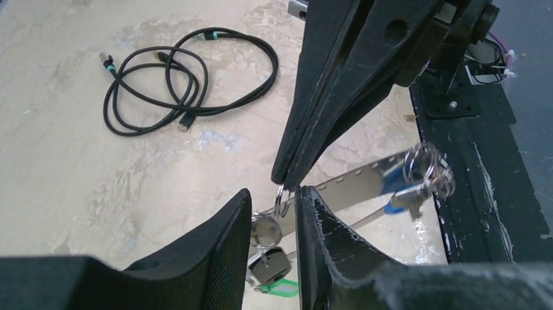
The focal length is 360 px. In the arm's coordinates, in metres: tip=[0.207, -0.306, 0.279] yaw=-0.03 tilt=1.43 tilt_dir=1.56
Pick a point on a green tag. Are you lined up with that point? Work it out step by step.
Green tag: pixel (290, 292)
Going straight down, the gripper lands at: (312, 298)
Error right in the image ≈ -0.022 m
Error up in the image ≈ 0.006 m
Image right, in the arm's axes = (cos(yaw), sin(yaw)) = (cos(-0.03), sin(-0.03)) = (1.000, -0.030)
Image up, in the arm's axes = (-sin(yaw), cos(yaw)) = (0.030, 1.000)
Move = error right × image right + error up × image up = -0.022 × (1.000, -0.030) + 0.006 × (0.030, 1.000) = (-0.022, 0.007) m
New position = tip + move = (0.207, -0.306) + (-0.022, 0.007) = (0.185, -0.299) m
Distance to move = √((-0.022)² + 0.007²) = 0.023 m
Lined up (within 0.02 m)? 0.023 ≥ 0.02, so no
